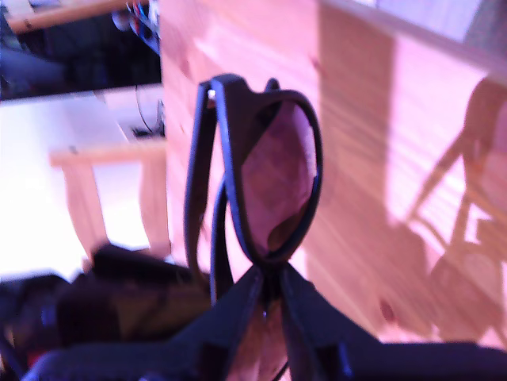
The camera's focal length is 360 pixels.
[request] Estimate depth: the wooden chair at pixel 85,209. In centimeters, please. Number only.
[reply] 71.3
